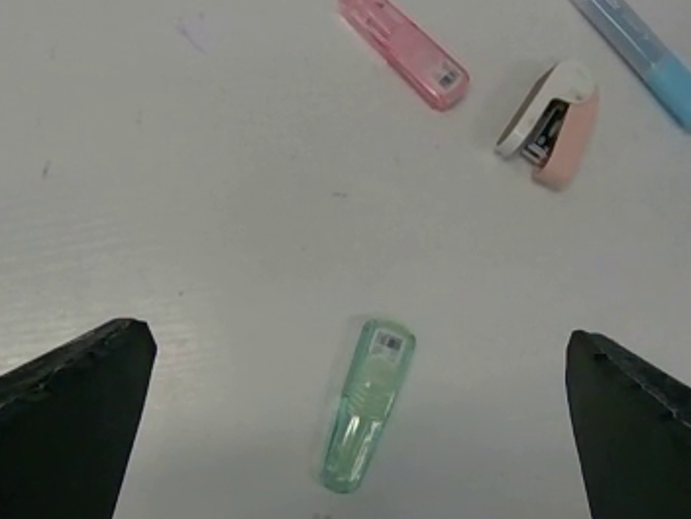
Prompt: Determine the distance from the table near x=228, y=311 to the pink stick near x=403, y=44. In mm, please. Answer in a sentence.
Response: The pink stick near x=403, y=44 lies at a distance from the table near x=228, y=311 of about 169 mm.

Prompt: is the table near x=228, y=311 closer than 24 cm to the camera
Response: no

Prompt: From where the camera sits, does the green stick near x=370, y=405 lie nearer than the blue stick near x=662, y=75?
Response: yes

